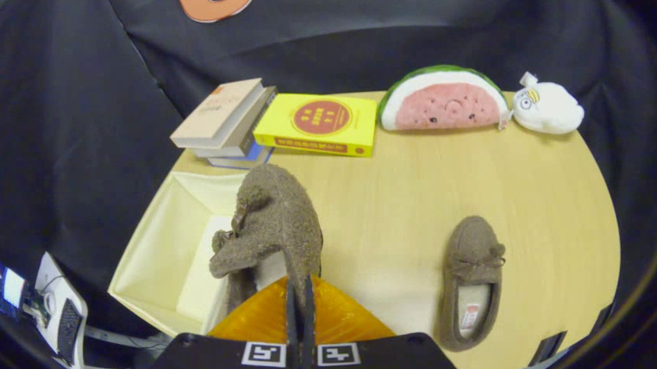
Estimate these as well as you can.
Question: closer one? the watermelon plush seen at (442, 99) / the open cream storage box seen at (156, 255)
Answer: open cream storage box

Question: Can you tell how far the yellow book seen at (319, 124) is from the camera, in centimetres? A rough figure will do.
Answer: 54

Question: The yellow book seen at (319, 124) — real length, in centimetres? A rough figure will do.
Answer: 26

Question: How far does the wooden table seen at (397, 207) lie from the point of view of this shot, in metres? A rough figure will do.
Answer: 0.41

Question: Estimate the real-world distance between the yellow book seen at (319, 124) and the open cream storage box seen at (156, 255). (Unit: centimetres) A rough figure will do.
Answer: 44

